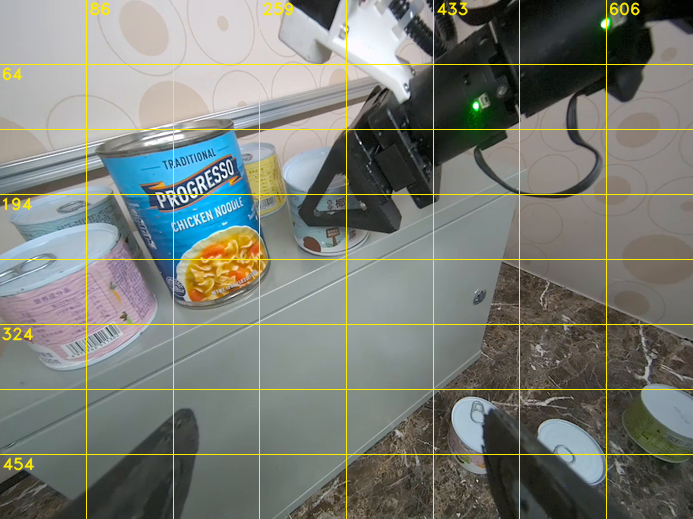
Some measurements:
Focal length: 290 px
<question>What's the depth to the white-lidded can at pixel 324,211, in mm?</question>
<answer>about 227mm</answer>
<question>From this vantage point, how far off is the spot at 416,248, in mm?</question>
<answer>about 314mm</answer>
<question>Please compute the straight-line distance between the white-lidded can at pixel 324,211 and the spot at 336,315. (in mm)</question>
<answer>about 106mm</answer>
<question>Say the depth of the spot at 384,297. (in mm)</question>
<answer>about 320mm</answer>
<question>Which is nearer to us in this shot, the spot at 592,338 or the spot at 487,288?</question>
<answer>the spot at 487,288</answer>
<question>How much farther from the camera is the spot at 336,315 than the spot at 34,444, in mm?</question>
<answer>about 109mm</answer>
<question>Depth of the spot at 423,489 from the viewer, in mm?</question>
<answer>about 413mm</answer>
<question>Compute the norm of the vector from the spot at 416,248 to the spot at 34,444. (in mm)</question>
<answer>about 328mm</answer>
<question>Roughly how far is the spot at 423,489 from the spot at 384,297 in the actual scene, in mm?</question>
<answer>about 291mm</answer>
